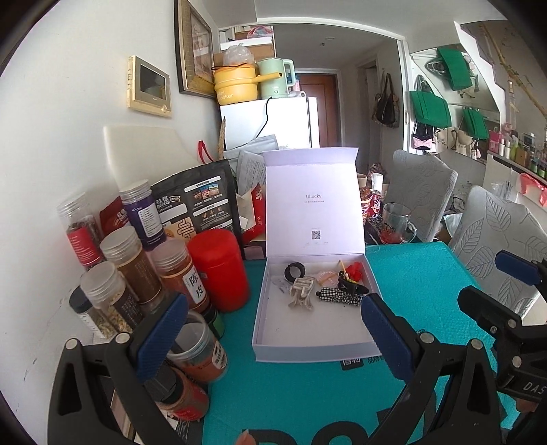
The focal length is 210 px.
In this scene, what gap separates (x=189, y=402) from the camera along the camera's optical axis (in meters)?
0.188

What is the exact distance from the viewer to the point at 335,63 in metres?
2.492

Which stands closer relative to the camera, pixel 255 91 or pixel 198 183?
pixel 198 183

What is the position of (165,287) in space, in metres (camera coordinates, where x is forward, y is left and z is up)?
(0.280, 0.160, -0.084)

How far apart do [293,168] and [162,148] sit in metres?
0.371

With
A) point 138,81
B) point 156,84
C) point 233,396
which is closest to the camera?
point 233,396

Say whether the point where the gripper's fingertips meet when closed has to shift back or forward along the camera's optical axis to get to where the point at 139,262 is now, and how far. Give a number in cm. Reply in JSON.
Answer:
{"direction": "forward", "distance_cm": 10.7}

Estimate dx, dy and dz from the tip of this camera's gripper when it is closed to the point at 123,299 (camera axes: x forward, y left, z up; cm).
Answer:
(6.9, 18.1, -4.8)

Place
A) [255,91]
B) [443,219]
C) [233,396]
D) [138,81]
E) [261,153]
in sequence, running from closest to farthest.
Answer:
[233,396] < [138,81] < [261,153] < [255,91] < [443,219]

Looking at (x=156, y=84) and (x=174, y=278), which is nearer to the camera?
(x=174, y=278)

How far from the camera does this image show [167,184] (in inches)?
14.63

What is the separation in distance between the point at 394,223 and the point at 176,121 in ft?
2.485

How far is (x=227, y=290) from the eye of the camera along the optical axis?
37.2 centimetres

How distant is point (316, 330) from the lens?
343mm

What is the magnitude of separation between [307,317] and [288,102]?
38.51 inches

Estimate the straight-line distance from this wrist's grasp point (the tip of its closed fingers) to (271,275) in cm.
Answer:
35.3

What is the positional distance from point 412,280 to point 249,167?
22.04 inches

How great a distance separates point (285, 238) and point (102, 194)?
0.389 metres

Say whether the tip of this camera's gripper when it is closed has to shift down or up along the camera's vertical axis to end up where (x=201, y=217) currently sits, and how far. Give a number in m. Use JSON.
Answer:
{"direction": "up", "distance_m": 0.064}

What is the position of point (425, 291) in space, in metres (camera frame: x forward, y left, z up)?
(0.361, -0.341, -0.132)

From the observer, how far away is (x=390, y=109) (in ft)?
5.447

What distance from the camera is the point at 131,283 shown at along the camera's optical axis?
23.1 centimetres

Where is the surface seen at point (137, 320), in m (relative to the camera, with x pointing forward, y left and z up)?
(0.217, 0.177, -0.118)

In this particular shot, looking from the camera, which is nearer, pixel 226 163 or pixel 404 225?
pixel 226 163

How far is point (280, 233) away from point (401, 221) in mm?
325

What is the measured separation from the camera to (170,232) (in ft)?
1.259

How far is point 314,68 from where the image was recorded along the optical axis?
2.838 metres
